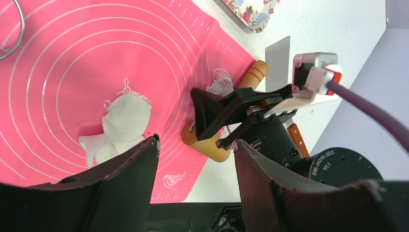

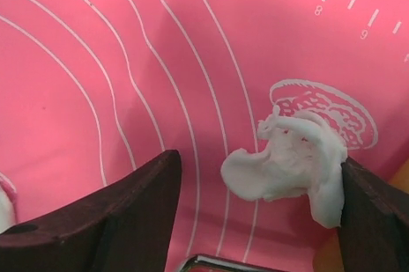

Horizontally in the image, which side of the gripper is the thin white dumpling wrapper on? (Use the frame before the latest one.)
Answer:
left
